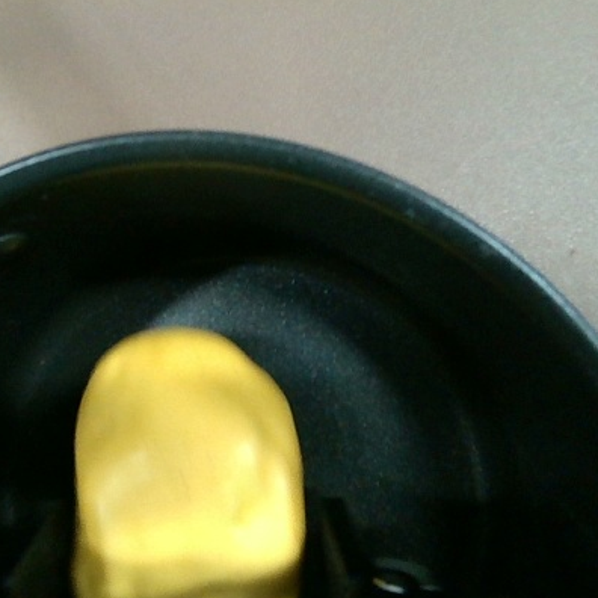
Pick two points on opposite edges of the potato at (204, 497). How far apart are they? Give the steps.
Real size ≈ 5.2 cm
Edge pixels: (76, 497), (304, 497)
Size in pixels = 304 − 76 = 228 px
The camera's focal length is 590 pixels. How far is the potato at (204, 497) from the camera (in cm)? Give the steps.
Distance from the camera = focal length × real size ÷ size in pixels = 590 × 5.2 ÷ 228 = 13.5 cm
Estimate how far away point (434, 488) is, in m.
0.165
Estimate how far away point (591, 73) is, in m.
0.166
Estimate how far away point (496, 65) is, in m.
0.170
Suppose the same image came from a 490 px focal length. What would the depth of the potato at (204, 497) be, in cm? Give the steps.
Distance from the camera = focal length × real size ÷ size in pixels = 490 × 5.2 ÷ 228 = 11.2 cm
